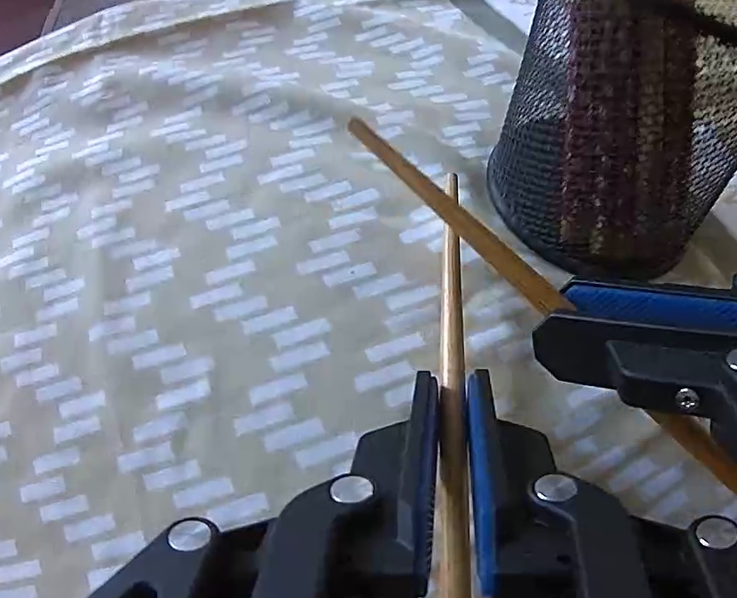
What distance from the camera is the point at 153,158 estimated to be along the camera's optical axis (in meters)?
0.184

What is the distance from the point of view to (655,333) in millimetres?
95

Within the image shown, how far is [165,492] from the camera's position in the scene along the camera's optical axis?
0.402 feet

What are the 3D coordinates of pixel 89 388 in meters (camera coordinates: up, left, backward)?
(-0.027, 0.082, -0.136)

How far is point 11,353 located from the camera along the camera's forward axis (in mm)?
139

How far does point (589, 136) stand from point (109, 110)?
0.190m

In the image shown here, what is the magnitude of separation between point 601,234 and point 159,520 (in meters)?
0.149

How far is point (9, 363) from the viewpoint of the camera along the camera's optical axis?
137mm

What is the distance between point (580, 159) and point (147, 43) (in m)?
0.208

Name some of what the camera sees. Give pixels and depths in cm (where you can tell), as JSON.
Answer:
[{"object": "yellow patterned cloth", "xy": [171, 232], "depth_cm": 16.6}, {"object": "black mesh holder", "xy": [641, 121]}, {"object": "chopstick", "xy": [453, 317], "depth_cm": 13.7}]

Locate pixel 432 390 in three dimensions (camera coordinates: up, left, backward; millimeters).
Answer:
(-20, -14, -114)

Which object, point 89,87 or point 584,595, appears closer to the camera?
point 584,595

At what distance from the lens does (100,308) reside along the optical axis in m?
0.150

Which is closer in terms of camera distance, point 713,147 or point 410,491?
point 410,491

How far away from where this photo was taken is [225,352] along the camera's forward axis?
0.145 m

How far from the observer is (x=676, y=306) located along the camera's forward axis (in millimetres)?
103

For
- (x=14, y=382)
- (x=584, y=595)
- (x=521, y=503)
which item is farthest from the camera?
(x=14, y=382)

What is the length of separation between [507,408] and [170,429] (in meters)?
0.092
